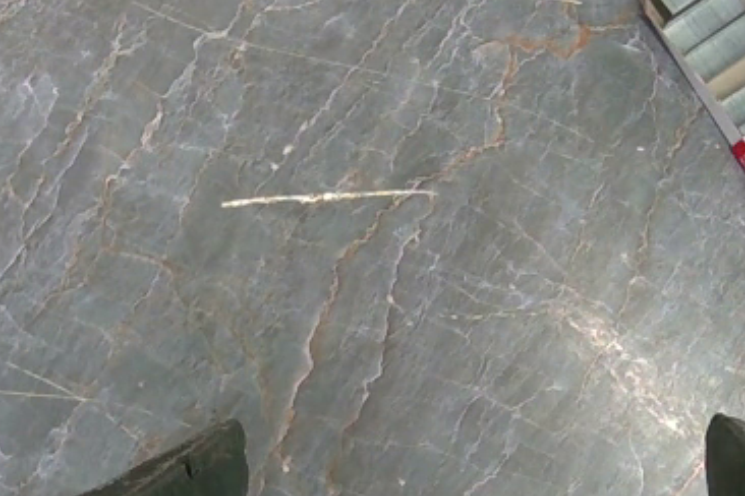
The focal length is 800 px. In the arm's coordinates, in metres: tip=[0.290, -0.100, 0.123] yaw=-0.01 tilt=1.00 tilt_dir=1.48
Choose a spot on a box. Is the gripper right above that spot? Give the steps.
Box: pixel (709, 7)
Where the gripper would land: (433, 444)
Gap right in the image ≈ 0.100 m
Gap up in the image ≈ 0.158 m
Image right, in the arm's axes = (cos(yaw), sin(yaw)) = (cos(-0.01), sin(-0.01)) = (1.000, -0.010)
Image up, in the arm's axes = (-sin(yaw), cos(yaw)) = (0.010, 1.000)
Move = gap right × image right + gap up × image up = 0.100 × (1.000, -0.010) + 0.158 × (0.010, 1.000) = (0.102, 0.157) m
New position = tip + move = (0.290, -0.100) + (0.102, 0.157) = (0.392, 0.057) m
Length of the move = √(0.102² + 0.157²) = 0.187 m
Lined up (within 0.02 m)? 0.187 ≥ 0.02, so no
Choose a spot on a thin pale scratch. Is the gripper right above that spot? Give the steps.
Thin pale scratch: pixel (383, 194)
Where the gripper would land: (433, 444)
Gap right in the image ≈ -0.017 m
Gap up in the image ≈ 0.083 m
Image right, in the arm's axes = (cos(yaw), sin(yaw)) = (cos(-0.01), sin(-0.01)) = (1.000, -0.010)
Image up, in the arm's axes = (-sin(yaw), cos(yaw)) = (0.010, 1.000)
Move = gap right × image right + gap up × image up = -0.017 × (1.000, -0.010) + 0.083 × (0.010, 1.000) = (-0.016, 0.083) m
New position = tip + move = (0.290, -0.100) + (-0.016, 0.083) = (0.274, -0.017) m
Length of the move = √((-0.016)² + 0.083²) = 0.085 m
Lined up (within 0.02 m)? 0.085 ≥ 0.02, so no
